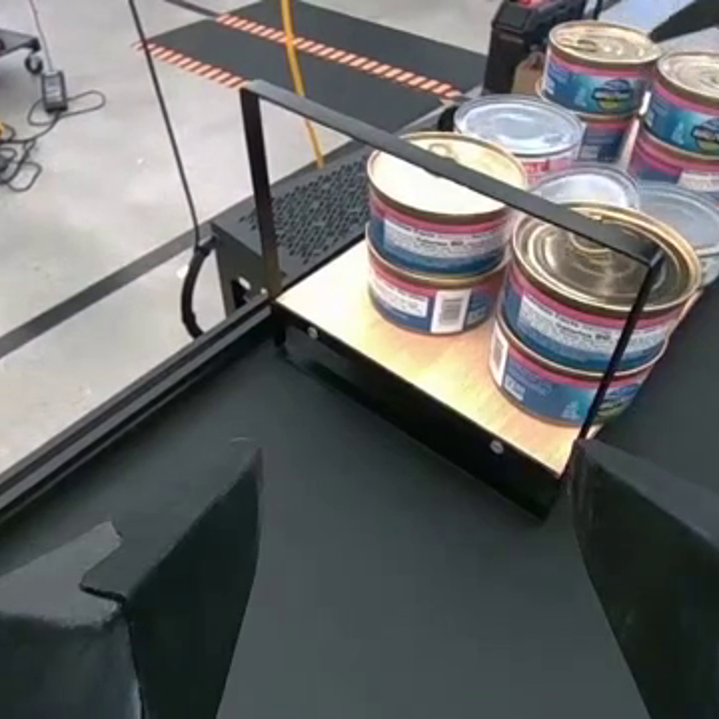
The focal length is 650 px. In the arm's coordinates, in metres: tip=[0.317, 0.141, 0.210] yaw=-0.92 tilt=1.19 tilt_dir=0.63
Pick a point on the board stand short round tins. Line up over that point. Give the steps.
Board stand short round tins: pixel (588, 300)
Spot straight below the gripper: below the image
Offset right in the image ≈ 0.091 m
Offset up in the image ≈ 0.154 m
Image right, in the arm's axes = (cos(yaw), sin(yaw)) = (cos(-0.92), sin(-0.92)) = (0.606, -0.796)
Image up, in the arm's axes = (-sin(yaw), cos(yaw)) = (0.796, 0.606)
Move = offset right · image right + offset up · image up = 0.091 · (0.606, -0.796) + 0.154 · (0.796, 0.606) = (0.178, 0.021) m
Goal = tip + move = (0.317, 0.141) + (0.178, 0.021) = (0.495, 0.162) m
Distance to move = √(0.178² + 0.021²) = 0.179 m
Lined up to begin with (within 0.02 m)? 0.179 ≥ 0.02, so no
